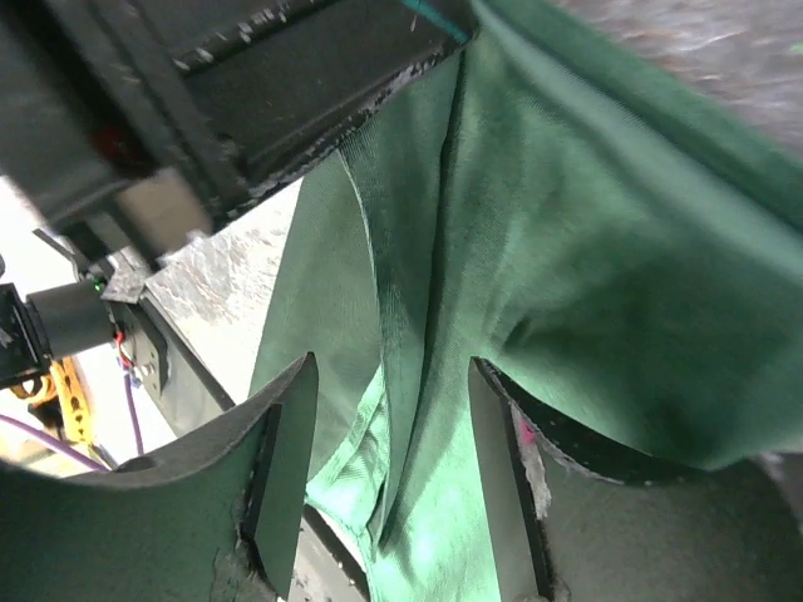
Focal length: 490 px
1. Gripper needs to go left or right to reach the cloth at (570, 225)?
right
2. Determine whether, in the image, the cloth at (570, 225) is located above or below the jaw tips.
above
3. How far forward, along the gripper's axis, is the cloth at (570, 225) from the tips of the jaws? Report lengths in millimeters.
18 mm
